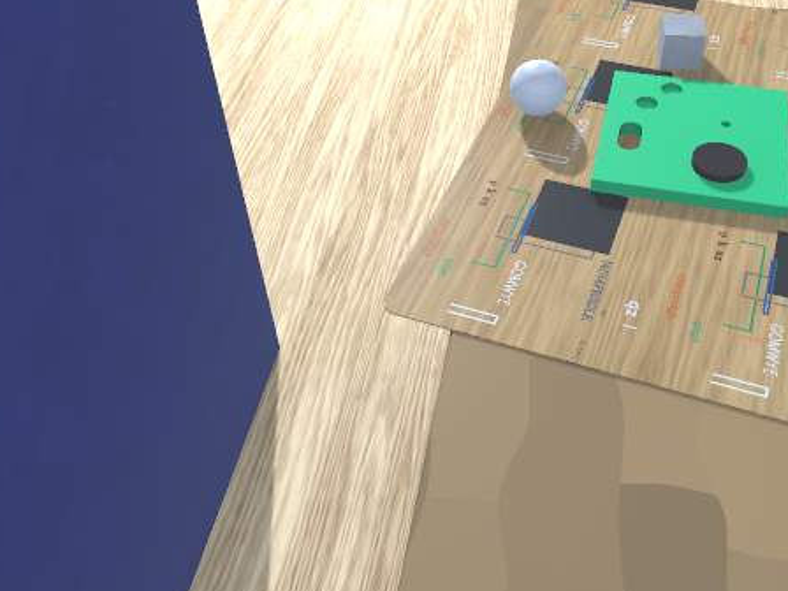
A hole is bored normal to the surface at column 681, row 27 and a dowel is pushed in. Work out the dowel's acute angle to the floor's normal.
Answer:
about 2 degrees
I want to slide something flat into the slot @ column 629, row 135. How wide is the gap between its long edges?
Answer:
about 1.8 centimetres
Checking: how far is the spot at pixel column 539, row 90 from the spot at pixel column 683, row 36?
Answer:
about 14.9 centimetres
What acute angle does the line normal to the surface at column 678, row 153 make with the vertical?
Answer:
about 0 degrees
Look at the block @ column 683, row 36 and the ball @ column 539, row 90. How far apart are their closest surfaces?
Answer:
about 10.2 centimetres
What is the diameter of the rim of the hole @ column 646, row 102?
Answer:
about 1.8 centimetres
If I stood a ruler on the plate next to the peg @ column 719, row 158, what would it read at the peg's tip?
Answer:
about 0.6 centimetres
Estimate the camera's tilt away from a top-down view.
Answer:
about 42 degrees
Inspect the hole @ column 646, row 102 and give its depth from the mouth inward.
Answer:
about 0.5 centimetres
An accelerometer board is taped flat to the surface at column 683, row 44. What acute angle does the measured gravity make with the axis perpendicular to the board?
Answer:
about 88 degrees
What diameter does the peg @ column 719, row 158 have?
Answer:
about 4.1 centimetres
